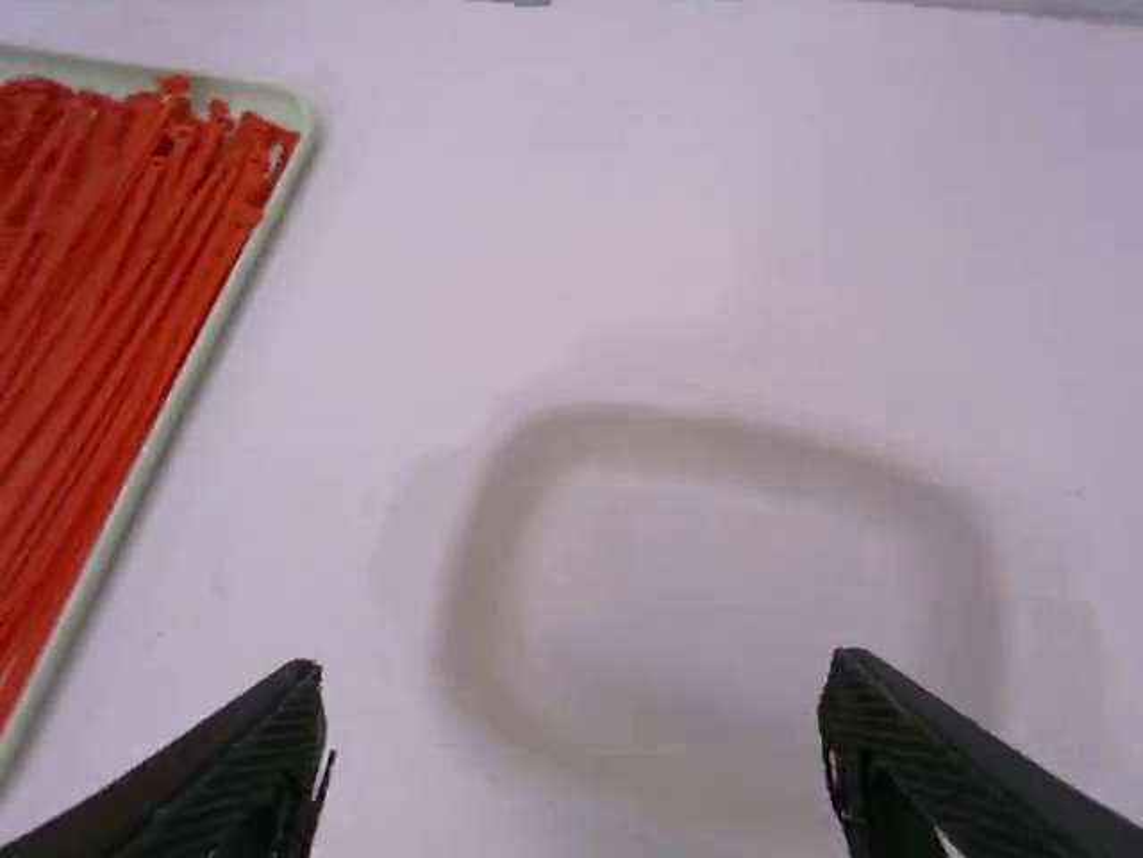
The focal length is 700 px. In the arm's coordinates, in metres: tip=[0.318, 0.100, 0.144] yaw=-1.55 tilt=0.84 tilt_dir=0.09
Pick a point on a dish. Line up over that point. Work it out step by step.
Dish: pixel (715, 590)
Going straight down, the gripper lands at: (619, 712)
Error right in the picture ≈ 0.039 m
Error up in the picture ≈ 0.043 m
Picture right, in the arm's axes = (cos(yaw), sin(yaw)) = (cos(-1.55), sin(-1.55)) = (0.021, -1.000)
Picture up, in the arm's axes = (-sin(yaw), cos(yaw)) = (1.000, 0.021)
Move = error right × picture right + error up × picture up = 0.039 × (0.021, -1.000) + 0.043 × (1.000, 0.021) = (0.044, -0.038) m
Goal = tip + move = (0.318, 0.100) + (0.044, -0.038) = (0.362, 0.062) m
Distance to move = √(0.044² + (-0.038)²) = 0.058 m
Lined up before moving (within 0.02 m)? 0.058 ≥ 0.02, so no
